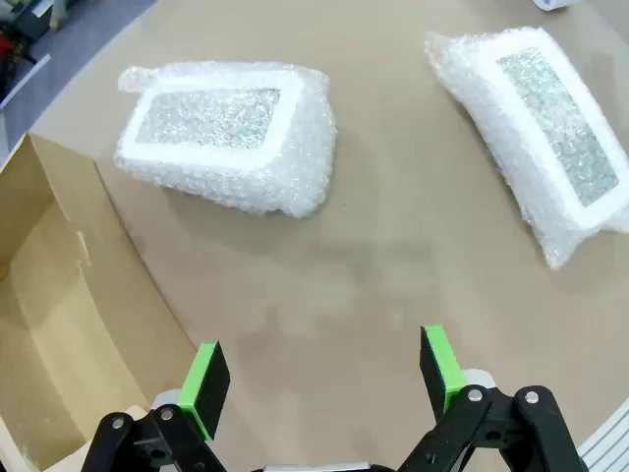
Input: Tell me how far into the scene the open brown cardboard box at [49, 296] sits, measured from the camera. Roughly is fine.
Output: 29 cm
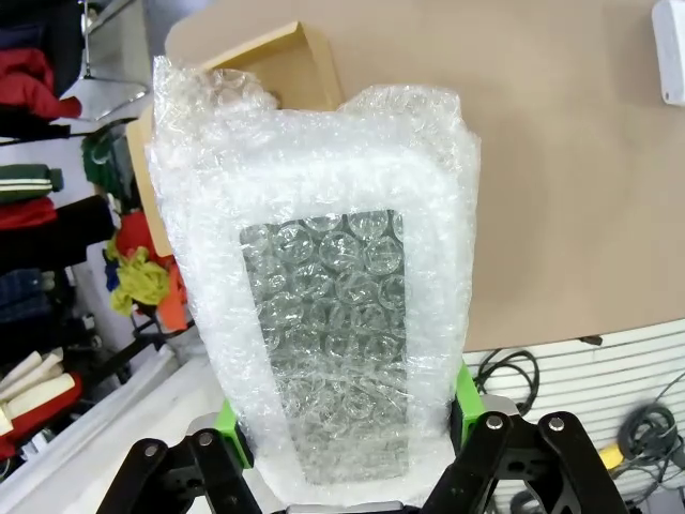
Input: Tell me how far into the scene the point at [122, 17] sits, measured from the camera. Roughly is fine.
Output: 152 cm
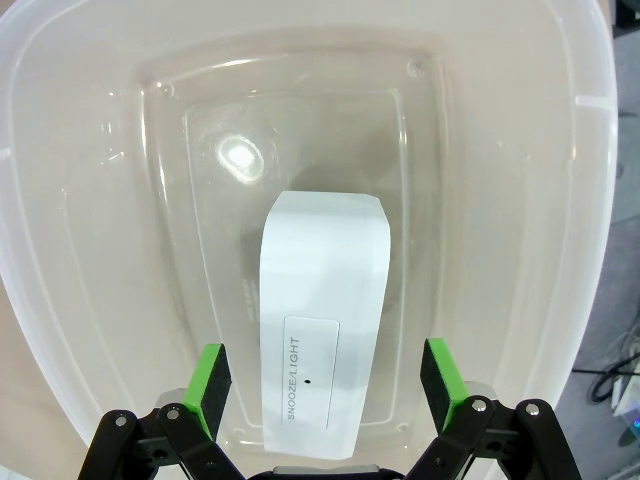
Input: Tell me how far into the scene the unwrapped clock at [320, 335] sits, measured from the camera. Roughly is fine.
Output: 14 cm
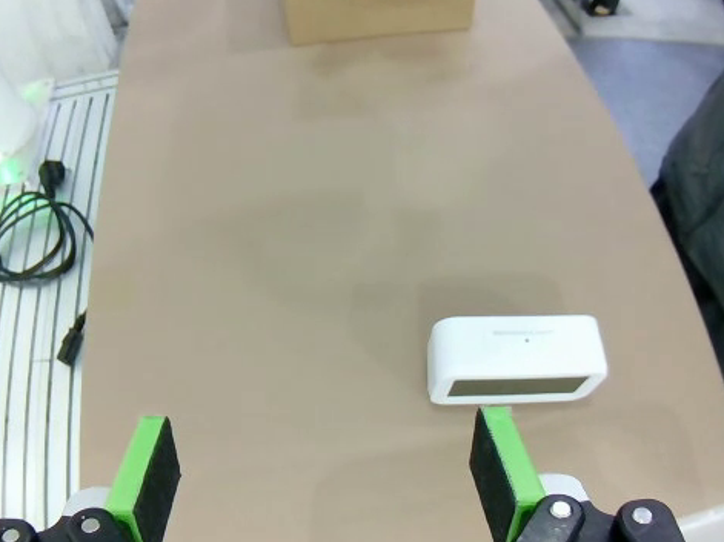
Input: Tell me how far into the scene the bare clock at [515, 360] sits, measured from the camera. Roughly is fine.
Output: 40 cm
